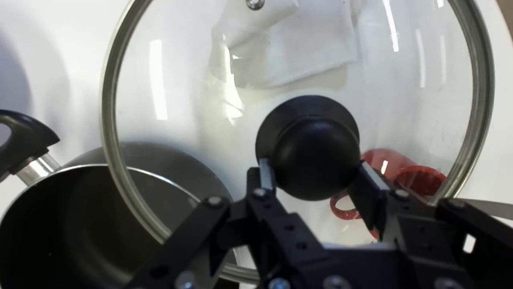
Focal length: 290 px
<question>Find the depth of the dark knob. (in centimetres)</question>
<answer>14.0 cm.</answer>
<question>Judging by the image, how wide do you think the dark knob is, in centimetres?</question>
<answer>It's about 5.1 cm across.</answer>
